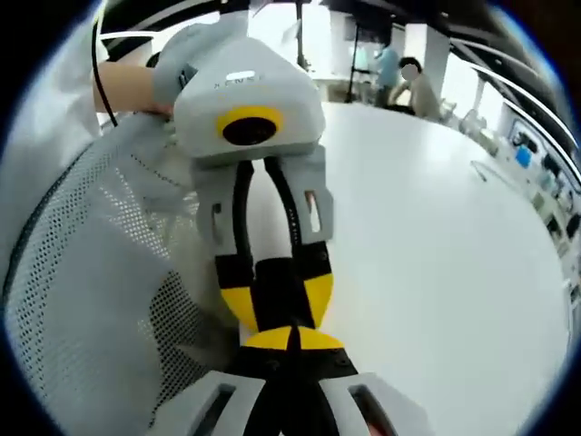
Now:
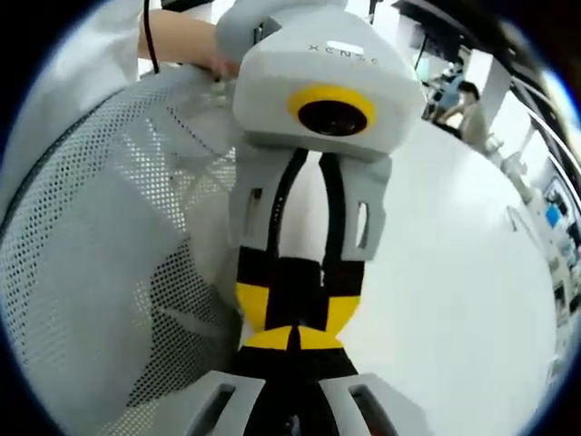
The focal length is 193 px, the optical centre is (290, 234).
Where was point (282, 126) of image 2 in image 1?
[217, 147]
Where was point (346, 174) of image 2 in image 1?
[287, 172]
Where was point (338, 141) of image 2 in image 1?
[266, 146]
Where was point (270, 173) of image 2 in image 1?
[224, 188]
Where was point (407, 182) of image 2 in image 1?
[361, 167]
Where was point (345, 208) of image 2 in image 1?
[294, 200]
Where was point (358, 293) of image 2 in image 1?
[328, 271]
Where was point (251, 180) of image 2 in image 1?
[210, 199]
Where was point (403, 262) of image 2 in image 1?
[373, 238]
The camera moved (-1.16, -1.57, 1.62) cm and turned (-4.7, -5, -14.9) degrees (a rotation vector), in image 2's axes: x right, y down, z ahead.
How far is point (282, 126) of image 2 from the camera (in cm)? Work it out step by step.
Same point in image 1: (217, 147)
Lens distortion: too large to triangulate
Estimated depth ≈ 6.9 cm
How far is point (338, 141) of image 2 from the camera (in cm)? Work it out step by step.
Same point in image 1: (266, 146)
Lens distortion: too large to triangulate
Estimated depth ≈ 7.8 cm
